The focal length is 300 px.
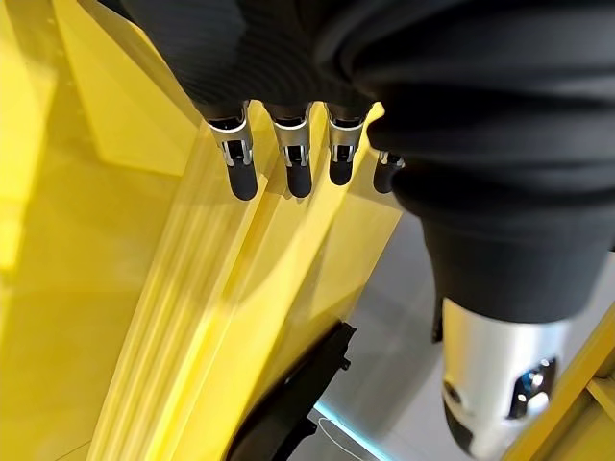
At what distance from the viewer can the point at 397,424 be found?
798 mm

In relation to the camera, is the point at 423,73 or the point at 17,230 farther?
the point at 17,230

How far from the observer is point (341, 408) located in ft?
2.780

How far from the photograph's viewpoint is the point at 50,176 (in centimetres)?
25.1

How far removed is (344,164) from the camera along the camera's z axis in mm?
162

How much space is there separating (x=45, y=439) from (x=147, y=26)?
51.2 centimetres

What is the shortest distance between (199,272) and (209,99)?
10.0 cm

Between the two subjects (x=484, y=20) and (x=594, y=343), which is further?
(x=594, y=343)

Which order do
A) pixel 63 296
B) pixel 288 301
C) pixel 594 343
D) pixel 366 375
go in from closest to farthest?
pixel 288 301, pixel 63 296, pixel 594 343, pixel 366 375

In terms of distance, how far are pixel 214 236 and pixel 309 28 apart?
0.393ft

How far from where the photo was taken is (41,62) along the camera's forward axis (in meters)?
0.215

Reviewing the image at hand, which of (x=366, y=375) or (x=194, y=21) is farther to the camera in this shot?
(x=366, y=375)

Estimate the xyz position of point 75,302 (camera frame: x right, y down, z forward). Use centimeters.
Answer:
(-25.4, 5.9, 31.9)

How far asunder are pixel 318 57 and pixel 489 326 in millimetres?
67

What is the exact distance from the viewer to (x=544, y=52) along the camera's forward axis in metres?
0.040

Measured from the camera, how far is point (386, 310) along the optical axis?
78.8 centimetres

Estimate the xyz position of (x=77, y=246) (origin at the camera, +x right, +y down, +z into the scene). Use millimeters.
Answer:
(-233, 0, 294)

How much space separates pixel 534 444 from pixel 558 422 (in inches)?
1.83

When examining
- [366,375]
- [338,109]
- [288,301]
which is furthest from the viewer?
[366,375]

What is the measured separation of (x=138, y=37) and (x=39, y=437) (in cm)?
46.4

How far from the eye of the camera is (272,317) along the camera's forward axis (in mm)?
224

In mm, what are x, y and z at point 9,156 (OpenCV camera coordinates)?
(-230, -68, 223)

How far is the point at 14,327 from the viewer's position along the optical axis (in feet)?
0.917
